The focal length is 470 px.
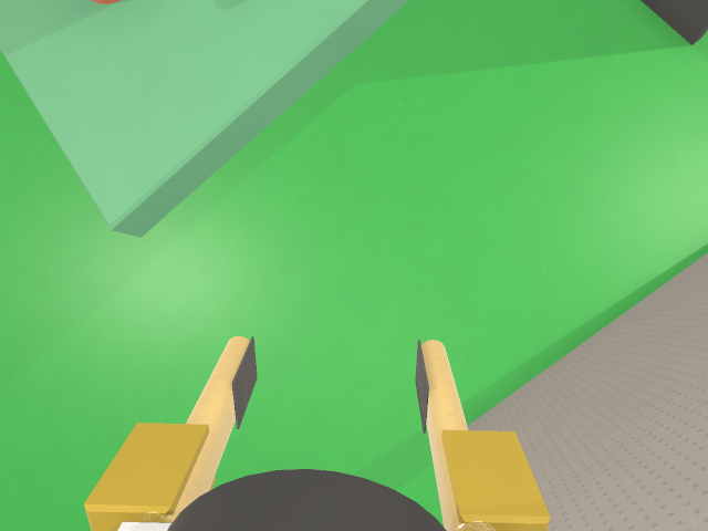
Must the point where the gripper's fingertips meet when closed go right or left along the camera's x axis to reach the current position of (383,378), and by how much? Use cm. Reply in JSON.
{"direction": "right", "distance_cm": 6.7}

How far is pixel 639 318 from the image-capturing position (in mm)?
754

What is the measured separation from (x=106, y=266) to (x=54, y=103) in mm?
971

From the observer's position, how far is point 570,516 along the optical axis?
35.3 cm

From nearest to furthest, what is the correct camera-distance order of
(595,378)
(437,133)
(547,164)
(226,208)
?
(595,378) → (547,164) → (437,133) → (226,208)

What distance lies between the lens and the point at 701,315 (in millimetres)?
559

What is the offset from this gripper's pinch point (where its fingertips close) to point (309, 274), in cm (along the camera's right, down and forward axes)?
(-9.2, -1.4, 85.5)

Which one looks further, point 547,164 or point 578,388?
point 547,164

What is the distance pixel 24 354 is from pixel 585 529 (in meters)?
1.329

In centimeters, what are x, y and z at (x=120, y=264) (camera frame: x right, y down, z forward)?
(-57.7, -0.1, 115.3)

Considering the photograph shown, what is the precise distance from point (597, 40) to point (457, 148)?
1.123 ft

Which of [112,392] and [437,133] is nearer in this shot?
[437,133]

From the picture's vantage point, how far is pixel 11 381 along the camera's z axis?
3.925 ft

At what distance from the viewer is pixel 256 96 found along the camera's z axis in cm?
26.2

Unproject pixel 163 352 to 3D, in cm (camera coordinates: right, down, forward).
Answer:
(-44.8, 20.4, 109.8)

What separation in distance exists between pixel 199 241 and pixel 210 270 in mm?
76

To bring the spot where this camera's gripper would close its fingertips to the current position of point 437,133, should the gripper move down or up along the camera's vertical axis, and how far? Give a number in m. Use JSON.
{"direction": "up", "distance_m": 0.316}

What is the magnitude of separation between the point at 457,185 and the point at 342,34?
743mm

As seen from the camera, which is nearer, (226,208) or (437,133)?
(437,133)

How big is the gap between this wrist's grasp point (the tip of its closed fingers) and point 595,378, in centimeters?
56.6

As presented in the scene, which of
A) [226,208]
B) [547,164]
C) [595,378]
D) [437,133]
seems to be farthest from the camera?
[226,208]

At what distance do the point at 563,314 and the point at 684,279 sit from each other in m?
0.201

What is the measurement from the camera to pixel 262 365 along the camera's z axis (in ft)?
3.391

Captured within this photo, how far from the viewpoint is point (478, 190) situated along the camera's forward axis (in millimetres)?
959

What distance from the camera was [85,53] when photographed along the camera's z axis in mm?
294

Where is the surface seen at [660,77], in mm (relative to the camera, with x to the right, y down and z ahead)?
(589, -360, 897)

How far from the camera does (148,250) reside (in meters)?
1.137
